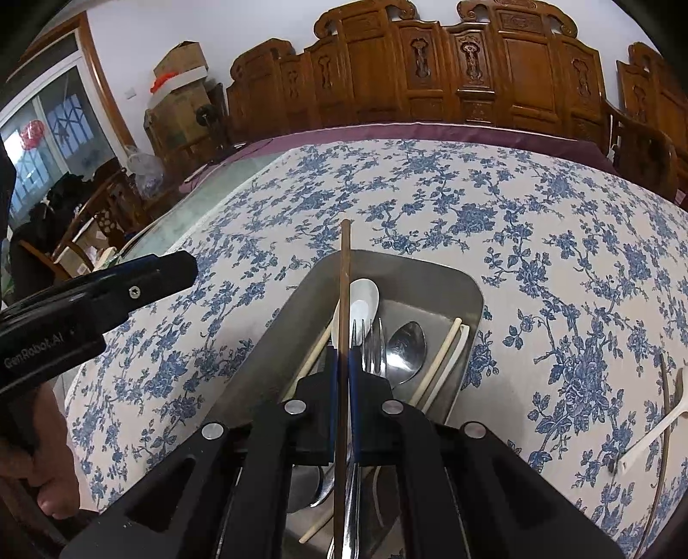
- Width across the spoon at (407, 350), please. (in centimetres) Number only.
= 2.8
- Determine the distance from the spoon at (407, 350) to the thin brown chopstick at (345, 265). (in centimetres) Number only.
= 7.2
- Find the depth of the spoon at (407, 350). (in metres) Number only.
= 0.171
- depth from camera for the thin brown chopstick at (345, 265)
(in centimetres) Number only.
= 15.1
